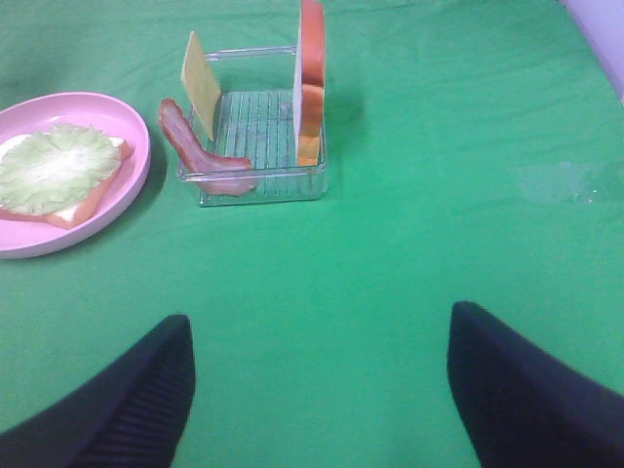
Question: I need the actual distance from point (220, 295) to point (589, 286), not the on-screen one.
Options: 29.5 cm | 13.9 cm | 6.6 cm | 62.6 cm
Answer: 29.5 cm

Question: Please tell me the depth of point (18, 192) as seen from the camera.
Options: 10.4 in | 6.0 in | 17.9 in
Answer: 17.9 in

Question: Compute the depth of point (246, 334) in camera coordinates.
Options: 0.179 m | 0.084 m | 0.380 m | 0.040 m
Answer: 0.380 m

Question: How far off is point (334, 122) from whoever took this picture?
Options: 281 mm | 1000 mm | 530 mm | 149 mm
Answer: 530 mm

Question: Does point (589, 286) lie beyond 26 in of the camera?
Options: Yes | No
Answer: No

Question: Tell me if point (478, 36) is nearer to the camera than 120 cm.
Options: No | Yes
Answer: Yes

